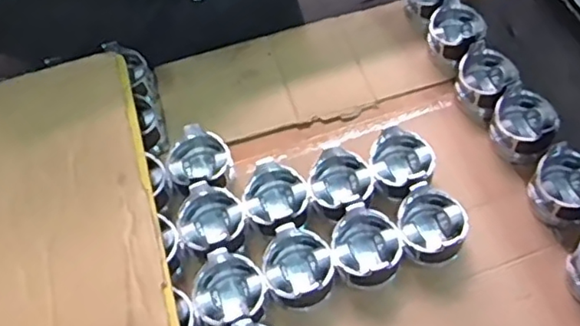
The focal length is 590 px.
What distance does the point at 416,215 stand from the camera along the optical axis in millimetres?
762

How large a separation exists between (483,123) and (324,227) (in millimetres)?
294

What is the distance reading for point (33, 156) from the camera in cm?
79.9

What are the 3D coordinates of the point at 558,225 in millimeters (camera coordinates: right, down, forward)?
(354, 82, 759)

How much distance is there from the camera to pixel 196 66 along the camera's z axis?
98.9cm

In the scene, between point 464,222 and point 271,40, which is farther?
point 271,40

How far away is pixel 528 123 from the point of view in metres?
0.825

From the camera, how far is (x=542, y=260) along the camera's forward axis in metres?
0.742

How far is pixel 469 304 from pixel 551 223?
0.159 meters

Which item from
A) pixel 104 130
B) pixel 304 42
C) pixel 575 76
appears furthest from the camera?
pixel 304 42

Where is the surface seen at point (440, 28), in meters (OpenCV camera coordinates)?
(0.235, -0.209, 0.900)

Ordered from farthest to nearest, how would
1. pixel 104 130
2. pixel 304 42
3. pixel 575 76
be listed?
pixel 304 42 → pixel 104 130 → pixel 575 76

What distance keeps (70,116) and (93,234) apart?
19.1 cm

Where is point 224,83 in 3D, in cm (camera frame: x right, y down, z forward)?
(-10.6, -13.0, 96.7)

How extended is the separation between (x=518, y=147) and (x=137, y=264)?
52.1 centimetres

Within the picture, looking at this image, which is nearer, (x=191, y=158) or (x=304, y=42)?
(x=191, y=158)

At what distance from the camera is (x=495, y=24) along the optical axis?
2.886ft

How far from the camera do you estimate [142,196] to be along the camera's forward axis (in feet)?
2.463

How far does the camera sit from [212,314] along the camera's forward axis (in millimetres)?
709

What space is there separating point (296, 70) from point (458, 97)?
263mm

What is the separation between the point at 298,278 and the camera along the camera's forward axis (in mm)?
738

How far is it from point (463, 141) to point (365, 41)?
24.1 centimetres

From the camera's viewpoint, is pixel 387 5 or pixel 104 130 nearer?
pixel 104 130
